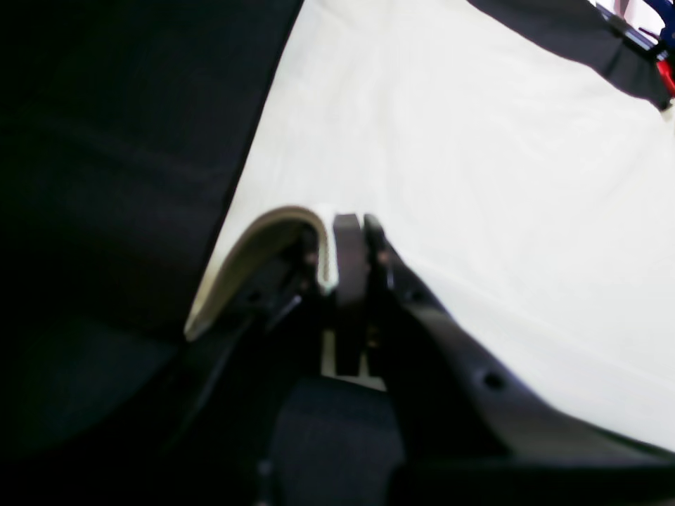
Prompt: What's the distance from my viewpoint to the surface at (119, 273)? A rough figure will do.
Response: Its depth is about 19 centimetres.

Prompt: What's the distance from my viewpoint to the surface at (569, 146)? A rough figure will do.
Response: Its depth is about 37 centimetres.

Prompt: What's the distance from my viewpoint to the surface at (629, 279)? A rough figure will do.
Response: Its depth is about 33 centimetres.

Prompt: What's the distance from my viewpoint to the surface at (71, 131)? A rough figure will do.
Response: Its depth is about 20 centimetres.

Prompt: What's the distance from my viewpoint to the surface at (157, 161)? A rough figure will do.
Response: Its depth is about 21 centimetres.

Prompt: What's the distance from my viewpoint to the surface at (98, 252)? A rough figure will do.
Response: Its depth is about 19 centimetres.

